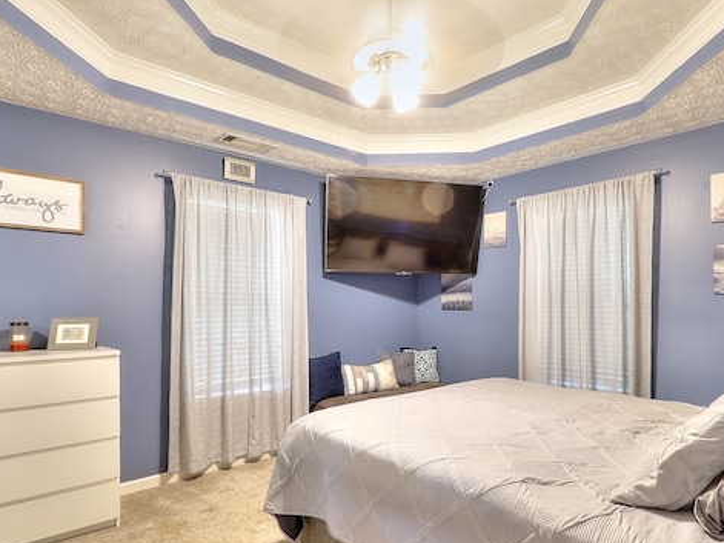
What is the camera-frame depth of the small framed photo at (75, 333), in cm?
274.8
